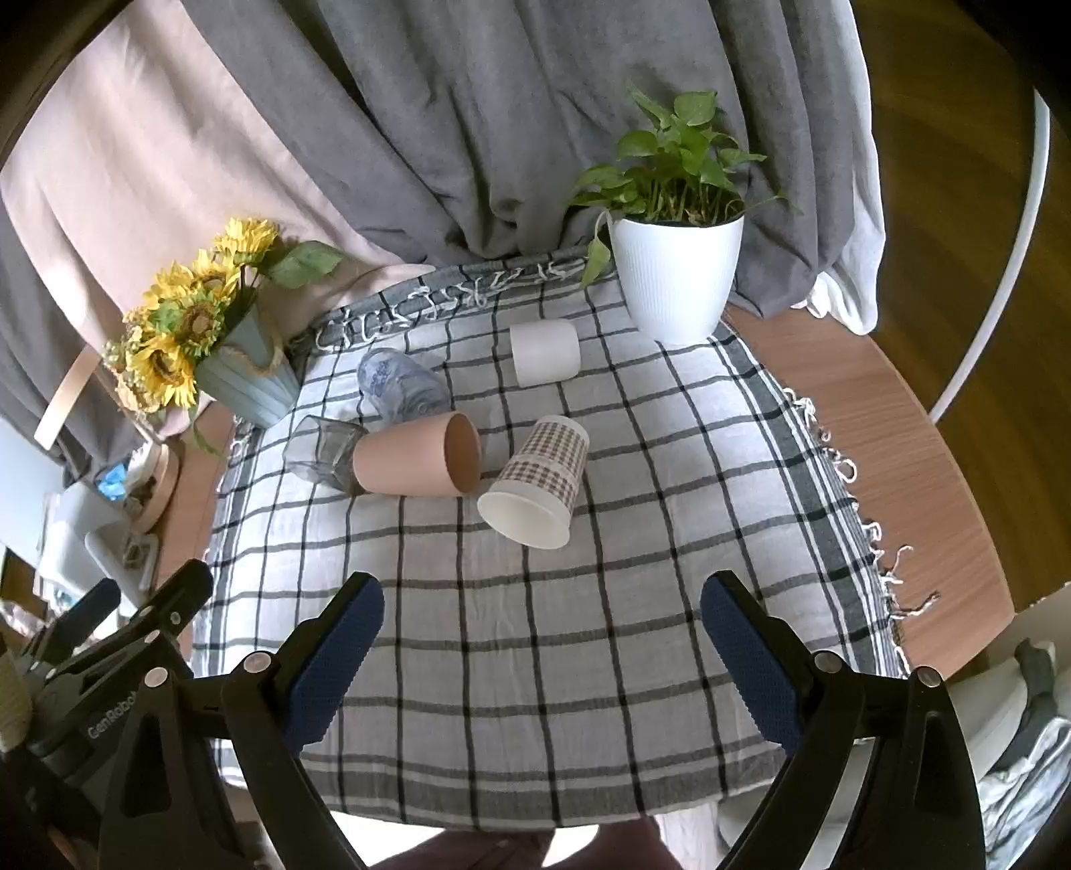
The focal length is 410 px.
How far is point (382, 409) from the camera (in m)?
0.39
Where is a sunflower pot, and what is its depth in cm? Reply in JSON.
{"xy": [247, 373], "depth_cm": 41.6}
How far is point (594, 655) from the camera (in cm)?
27.6
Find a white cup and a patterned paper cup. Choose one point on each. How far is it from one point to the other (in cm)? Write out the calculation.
White cup: pixel (544, 345), depth ~ 38.8 cm
Patterned paper cup: pixel (526, 506), depth ~ 29.1 cm
Difference in the image plane ~ 14.3 cm
Depth difference = 38.8 - 29.1 = 9.7 cm
Distance = sqrt(difference in the image plane**2 + depth difference**2) = sqrt(14.3**2 + 9.7**2) = 17.3 cm
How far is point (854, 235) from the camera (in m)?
0.34
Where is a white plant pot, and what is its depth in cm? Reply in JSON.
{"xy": [675, 273], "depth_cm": 34.5}
